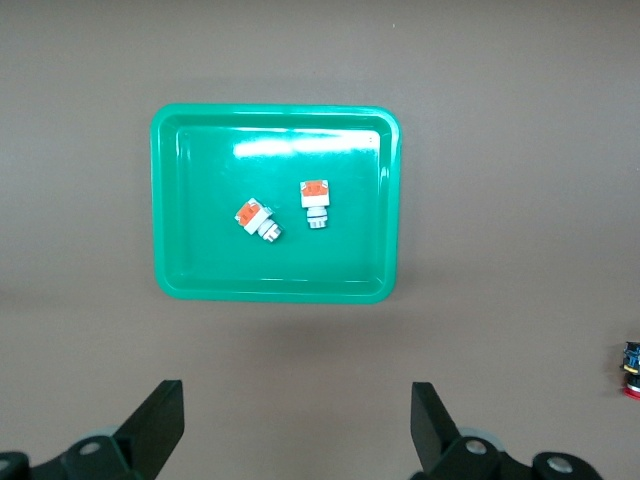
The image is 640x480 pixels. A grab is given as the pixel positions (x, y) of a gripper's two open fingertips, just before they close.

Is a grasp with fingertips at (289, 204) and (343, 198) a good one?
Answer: Yes

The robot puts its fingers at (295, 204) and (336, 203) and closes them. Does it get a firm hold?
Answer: Yes

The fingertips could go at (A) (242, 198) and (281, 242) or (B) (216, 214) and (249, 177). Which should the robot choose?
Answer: A

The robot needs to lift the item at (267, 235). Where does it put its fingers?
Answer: [[247, 236], [276, 205]]

